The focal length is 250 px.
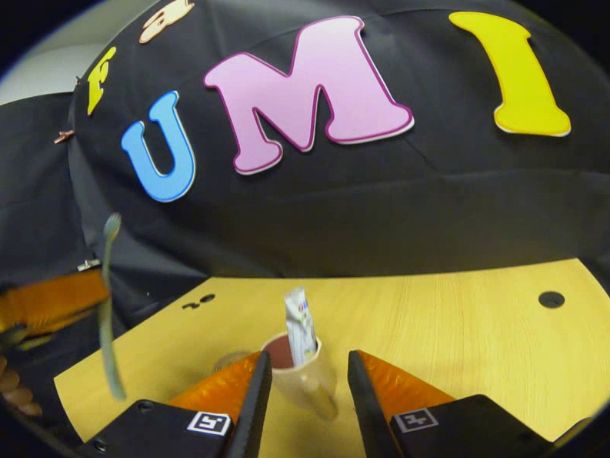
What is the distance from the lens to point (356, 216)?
18.55 inches

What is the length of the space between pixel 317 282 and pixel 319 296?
0.083 metres

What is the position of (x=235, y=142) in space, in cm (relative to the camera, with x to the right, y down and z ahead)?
(-14.3, -20.5, 47.5)

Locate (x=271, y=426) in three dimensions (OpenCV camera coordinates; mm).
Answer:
(-41, 270, 207)

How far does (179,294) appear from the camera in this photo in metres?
0.895

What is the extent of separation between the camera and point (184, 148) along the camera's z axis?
1.723 ft

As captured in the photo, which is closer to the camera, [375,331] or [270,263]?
[375,331]

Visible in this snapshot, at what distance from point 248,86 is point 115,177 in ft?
2.191

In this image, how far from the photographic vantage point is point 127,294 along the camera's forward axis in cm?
85.2

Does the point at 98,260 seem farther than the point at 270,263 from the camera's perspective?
Yes

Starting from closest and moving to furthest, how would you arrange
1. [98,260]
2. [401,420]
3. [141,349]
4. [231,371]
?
[401,420]
[231,371]
[141,349]
[98,260]

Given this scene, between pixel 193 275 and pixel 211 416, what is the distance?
92.0 cm

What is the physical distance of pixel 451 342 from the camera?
26.7 cm

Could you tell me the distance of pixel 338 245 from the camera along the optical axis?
20.84 inches

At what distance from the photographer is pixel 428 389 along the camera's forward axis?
3.15 inches

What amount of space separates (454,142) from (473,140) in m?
0.036

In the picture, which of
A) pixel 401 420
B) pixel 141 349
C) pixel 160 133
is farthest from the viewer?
pixel 160 133

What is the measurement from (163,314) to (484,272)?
878 mm

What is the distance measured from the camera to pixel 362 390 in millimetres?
90

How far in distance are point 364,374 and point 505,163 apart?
426mm

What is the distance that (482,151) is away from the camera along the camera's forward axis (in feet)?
1.028

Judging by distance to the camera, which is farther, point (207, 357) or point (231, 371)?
point (207, 357)

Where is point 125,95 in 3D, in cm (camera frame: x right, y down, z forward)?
(-55.2, -48.2, 49.8)
